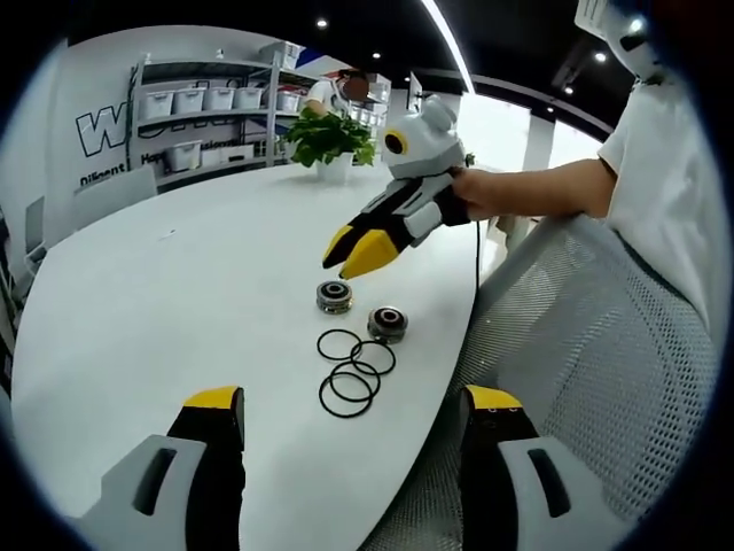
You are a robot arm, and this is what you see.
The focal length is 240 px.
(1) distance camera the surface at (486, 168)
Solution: ~15.2 feet
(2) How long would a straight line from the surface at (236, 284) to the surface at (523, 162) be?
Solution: ~19.8 feet
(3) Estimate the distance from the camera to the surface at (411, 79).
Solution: ~5.0 feet
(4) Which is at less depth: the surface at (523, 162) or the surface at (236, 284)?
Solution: the surface at (236, 284)
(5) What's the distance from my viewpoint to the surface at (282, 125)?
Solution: ~8.4 feet
